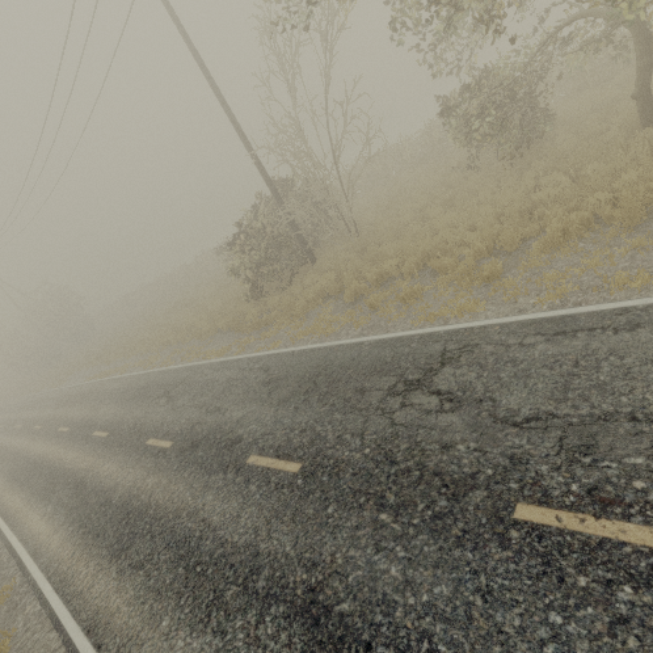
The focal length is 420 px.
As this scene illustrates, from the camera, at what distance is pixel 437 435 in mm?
5641

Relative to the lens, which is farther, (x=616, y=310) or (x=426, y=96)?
(x=426, y=96)

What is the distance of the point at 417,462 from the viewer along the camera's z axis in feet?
17.8

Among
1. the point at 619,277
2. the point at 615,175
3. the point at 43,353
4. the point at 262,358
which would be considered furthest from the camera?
the point at 43,353

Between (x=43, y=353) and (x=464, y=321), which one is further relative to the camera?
(x=43, y=353)

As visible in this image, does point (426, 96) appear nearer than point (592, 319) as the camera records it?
No

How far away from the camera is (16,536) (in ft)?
36.7

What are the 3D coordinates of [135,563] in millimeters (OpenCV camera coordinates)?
(-3342, 4156, 7067)

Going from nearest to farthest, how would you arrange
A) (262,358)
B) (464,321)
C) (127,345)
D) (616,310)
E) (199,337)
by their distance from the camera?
1. (616,310)
2. (464,321)
3. (262,358)
4. (199,337)
5. (127,345)

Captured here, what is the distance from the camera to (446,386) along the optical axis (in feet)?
21.2

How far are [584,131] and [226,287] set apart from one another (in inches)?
689

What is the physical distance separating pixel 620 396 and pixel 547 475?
1.30m

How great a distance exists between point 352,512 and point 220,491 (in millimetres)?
3098

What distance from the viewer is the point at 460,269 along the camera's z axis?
9146 mm

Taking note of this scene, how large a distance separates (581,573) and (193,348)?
1678 centimetres

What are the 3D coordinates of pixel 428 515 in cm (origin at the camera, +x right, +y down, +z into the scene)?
(117, 218, 466)

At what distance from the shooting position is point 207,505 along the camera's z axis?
7241mm

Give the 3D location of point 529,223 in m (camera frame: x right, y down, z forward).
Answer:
(4.85, -2.43, 10.25)

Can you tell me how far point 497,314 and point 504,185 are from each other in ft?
22.6

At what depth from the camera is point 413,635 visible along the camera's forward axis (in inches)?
146

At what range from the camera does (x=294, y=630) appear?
14.5ft
